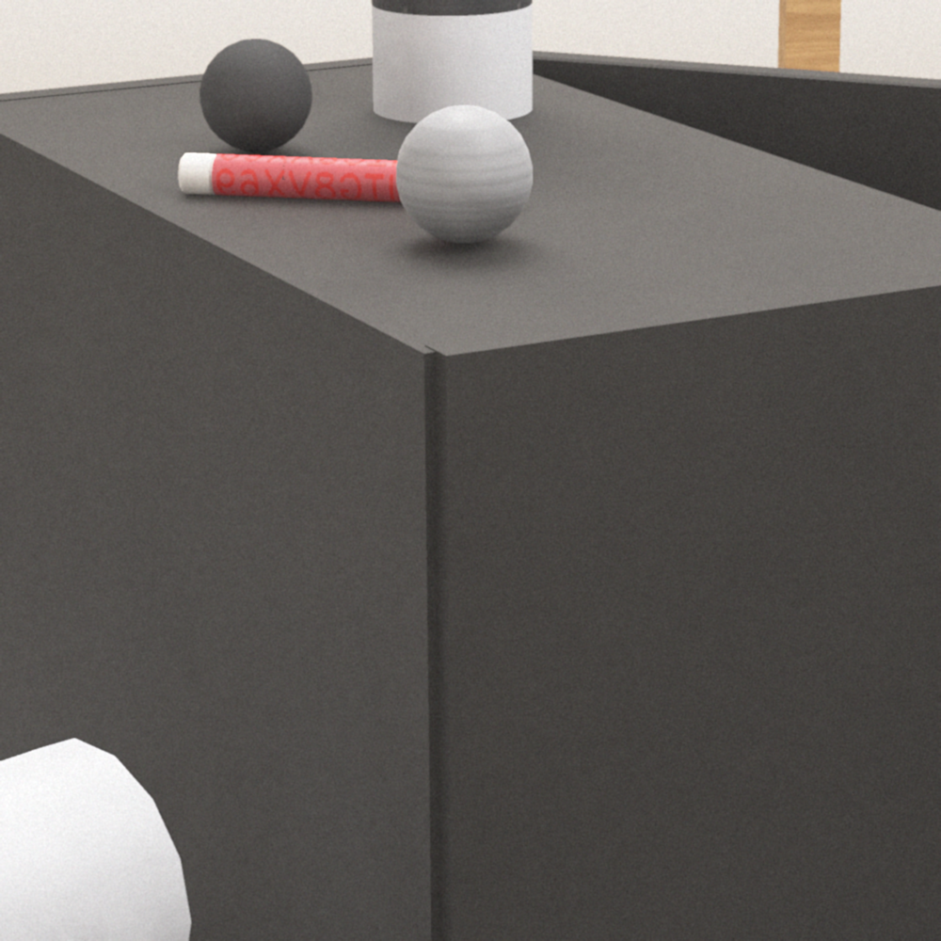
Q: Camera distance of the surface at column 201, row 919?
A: By my estimate, the surface at column 201, row 919 is 1132 mm from the camera.
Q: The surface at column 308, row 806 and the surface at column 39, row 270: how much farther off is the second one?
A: The additional distance from the camera to the surface at column 39, row 270, beyond the surface at column 308, row 806, is 155 mm.
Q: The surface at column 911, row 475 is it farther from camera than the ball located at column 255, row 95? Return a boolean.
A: false
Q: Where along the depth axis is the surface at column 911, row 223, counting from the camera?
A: The surface at column 911, row 223 appears at a camera distance of 1053 mm.
